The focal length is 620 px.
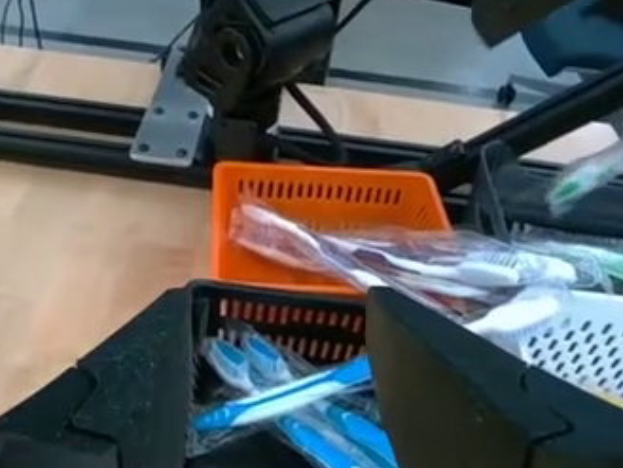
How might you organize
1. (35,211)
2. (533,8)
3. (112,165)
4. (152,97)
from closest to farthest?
(533,8), (35,211), (112,165), (152,97)

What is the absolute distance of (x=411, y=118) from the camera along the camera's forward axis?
1.940 feet

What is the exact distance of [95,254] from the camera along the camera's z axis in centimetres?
41.0

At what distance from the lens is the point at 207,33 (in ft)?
1.340

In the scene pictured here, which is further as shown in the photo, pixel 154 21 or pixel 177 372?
pixel 154 21

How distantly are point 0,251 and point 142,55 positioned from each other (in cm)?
191.6

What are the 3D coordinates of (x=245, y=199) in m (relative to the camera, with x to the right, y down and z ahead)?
(-0.046, -0.023, 0.417)

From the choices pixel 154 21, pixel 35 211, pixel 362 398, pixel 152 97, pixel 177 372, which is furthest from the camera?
pixel 154 21

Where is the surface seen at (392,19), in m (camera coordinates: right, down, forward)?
(0.343, -0.925, 2.678)

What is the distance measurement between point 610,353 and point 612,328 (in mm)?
19

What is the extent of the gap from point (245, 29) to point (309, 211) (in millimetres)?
133

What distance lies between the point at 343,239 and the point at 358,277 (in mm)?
33

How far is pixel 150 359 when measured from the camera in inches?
2.99

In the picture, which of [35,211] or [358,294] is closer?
[358,294]

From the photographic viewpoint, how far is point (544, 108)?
1.422 ft

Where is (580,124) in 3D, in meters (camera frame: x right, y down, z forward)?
(0.175, -0.073, 0.430)

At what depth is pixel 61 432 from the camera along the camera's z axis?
0.058 metres

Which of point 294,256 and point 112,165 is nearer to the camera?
point 294,256

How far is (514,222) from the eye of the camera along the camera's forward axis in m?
0.485

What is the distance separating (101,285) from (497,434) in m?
0.359

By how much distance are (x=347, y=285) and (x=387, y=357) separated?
25.6cm

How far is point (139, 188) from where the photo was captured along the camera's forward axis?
0.463 metres

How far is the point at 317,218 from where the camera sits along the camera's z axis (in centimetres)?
44.2
